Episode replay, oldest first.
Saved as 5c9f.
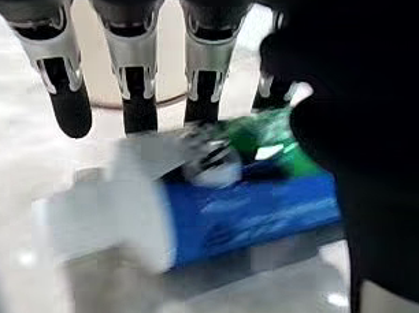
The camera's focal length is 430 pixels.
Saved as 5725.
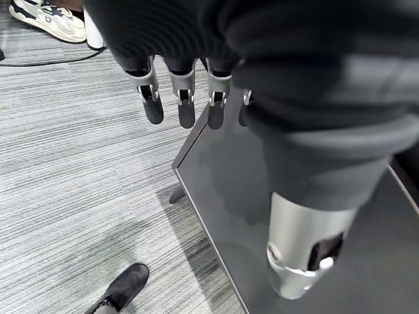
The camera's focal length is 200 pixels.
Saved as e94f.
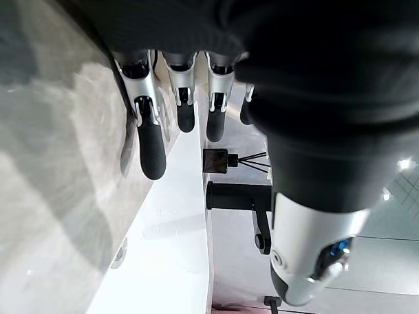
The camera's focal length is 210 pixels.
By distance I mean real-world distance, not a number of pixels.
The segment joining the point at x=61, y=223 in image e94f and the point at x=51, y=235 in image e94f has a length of 0.005 meters.
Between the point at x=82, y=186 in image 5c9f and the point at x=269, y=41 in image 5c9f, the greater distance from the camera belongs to the point at x=82, y=186 in image 5c9f.
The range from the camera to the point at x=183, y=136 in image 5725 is 0.782 meters.
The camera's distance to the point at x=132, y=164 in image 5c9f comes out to 0.149 meters.
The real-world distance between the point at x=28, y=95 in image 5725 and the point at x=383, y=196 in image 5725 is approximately 0.886 meters.
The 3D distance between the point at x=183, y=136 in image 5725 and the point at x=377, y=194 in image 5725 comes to 0.682 meters.
